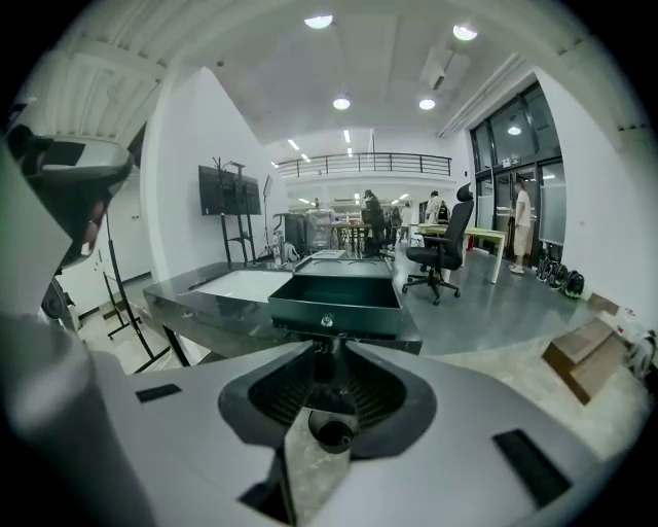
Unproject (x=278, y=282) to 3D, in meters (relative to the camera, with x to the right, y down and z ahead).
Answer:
(-0.220, 0.066, 0.660)

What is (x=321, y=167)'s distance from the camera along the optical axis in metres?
5.579

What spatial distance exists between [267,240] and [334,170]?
14.249 ft

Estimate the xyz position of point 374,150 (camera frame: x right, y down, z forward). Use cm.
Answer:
(184.3, -464.3, 519.7)

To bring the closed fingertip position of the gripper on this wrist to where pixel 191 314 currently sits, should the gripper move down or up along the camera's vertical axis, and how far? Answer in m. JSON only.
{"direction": "down", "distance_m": 0.074}

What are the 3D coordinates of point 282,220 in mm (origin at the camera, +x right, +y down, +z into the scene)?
(-1004, -1017, 3229)

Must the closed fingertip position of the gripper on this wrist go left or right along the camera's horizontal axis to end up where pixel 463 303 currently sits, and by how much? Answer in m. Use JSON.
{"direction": "right", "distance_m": 1.393}

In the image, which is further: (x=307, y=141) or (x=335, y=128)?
(x=307, y=141)

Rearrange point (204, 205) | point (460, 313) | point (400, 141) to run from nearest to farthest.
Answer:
point (460, 313), point (204, 205), point (400, 141)

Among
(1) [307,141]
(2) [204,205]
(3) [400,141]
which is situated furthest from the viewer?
(1) [307,141]

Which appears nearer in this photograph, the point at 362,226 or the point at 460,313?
the point at 460,313

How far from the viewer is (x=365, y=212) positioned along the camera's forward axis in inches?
104.63

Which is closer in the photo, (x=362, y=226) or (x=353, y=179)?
(x=362, y=226)

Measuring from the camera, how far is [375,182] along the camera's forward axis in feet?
16.760

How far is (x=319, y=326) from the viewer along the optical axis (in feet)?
0.869

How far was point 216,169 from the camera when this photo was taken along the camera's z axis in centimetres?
164.0

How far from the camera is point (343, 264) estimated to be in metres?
0.447

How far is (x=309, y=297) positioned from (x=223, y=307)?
0.229m

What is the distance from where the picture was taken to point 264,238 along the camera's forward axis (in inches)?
119.03

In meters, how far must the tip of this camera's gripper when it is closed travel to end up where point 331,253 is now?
0.548

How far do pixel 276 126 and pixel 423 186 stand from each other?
620.7cm

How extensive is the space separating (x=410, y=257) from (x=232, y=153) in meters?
3.075

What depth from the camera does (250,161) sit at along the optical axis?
2478 mm

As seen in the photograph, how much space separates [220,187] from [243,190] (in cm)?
45.7

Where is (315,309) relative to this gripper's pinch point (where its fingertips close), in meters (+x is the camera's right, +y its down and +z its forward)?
(-0.015, 0.018, 0.151)

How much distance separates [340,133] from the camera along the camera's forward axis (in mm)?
5599

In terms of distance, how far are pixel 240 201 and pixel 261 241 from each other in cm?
99.4
